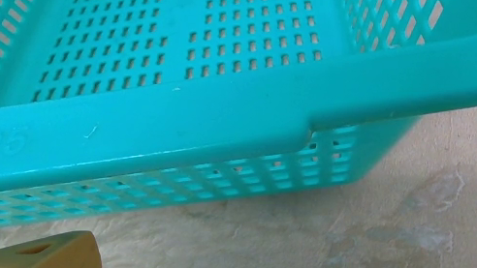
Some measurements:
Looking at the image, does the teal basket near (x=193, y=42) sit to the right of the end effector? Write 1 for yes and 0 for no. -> 0
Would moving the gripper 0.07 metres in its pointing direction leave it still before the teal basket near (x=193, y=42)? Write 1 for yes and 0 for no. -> 1
